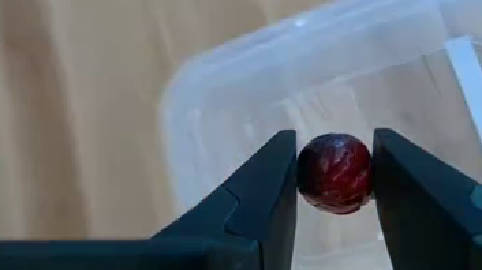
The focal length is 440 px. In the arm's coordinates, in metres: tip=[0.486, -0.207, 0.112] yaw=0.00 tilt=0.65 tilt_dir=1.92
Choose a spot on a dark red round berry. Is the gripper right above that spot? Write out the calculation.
Dark red round berry: at (333, 172)
Where the gripper would land: (336, 150)
Gap right in the image ≈ 0.002 m
Gap up in the image ≈ -0.006 m
Image right, in the arm's axes = (cos(yaw), sin(yaw)) = (cos(0.00), sin(0.00)) = (1.000, 0.000)
Image up, in the arm's axes = (-sin(yaw), cos(yaw)) = (0.000, 1.000)
Move = gap right × image right + gap up × image up = 0.002 × (1.000, 0.000) + (-0.006) × (0.000, 1.000) = (0.002, -0.006) m
Goal = tip + move = (0.486, -0.207) + (0.002, -0.006) = (0.488, -0.213) m
Length of the move = √(0.002² + (-0.006)²) = 0.006 m
Lined up (within 0.02 m)? 0.006 < 0.02, so yes
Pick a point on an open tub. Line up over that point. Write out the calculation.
Open tub: at (413, 98)
Where the gripper would land: (336, 150)
Gap right in the image ≈ 0.021 m
Gap up in the image ≈ 0.032 m
Image right, in the arm's axes = (cos(yaw), sin(yaw)) = (cos(0.00), sin(0.00)) = (1.000, 0.000)
Image up, in the arm's axes = (-sin(yaw), cos(yaw)) = (0.000, 1.000)
Move = gap right × image right + gap up × image up = 0.021 × (1.000, 0.000) + 0.032 × (0.000, 1.000) = (0.021, 0.032) m
Goal = tip + move = (0.486, -0.207) + (0.021, 0.032) = (0.507, -0.175) m
Length of the move = √(0.021² + 0.032²) = 0.038 m
Lined up already (within 0.02 m)? 0.038 ≥ 0.02, so no
